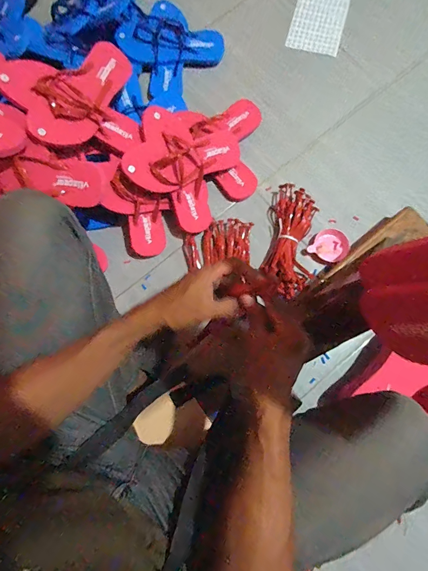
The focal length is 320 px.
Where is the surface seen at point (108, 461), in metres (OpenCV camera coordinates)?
(-0.126, 0.210, 0.384)

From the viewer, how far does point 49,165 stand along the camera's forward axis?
1.864 feet

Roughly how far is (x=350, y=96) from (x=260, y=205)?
0.341m

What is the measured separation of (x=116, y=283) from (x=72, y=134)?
0.307 metres

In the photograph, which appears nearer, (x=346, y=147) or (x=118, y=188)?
(x=118, y=188)

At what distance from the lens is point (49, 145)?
1.785 ft

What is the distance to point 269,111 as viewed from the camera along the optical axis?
75.9 cm

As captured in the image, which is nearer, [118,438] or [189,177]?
[118,438]

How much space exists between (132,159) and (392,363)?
596 mm

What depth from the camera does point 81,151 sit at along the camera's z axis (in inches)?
23.08

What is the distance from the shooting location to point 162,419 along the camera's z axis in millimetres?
526

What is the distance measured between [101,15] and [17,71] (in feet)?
0.982

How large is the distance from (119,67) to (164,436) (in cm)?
66.2

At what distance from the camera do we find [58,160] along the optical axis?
571 mm

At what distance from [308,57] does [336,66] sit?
0.232 ft

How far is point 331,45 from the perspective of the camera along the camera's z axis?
2.539ft

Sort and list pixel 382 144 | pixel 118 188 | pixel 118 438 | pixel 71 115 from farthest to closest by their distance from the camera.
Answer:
pixel 382 144
pixel 118 188
pixel 71 115
pixel 118 438

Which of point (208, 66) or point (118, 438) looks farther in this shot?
point (208, 66)

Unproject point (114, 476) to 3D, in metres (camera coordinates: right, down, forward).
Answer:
(-0.117, 0.224, 0.378)

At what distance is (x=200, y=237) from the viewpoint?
0.686 meters

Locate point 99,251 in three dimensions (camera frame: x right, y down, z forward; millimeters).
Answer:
(-228, -68, 641)

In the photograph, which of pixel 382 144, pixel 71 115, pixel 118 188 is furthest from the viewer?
pixel 382 144

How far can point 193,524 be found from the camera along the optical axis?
1.204 ft
